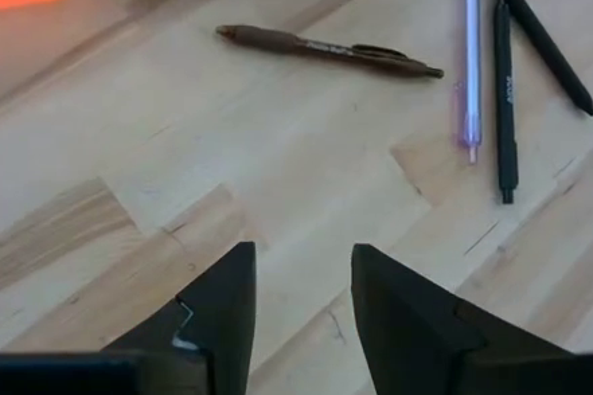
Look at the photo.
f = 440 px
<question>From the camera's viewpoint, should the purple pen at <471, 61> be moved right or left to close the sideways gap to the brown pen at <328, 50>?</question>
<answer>left</answer>
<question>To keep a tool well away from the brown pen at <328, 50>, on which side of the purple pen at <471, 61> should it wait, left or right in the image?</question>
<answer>right</answer>
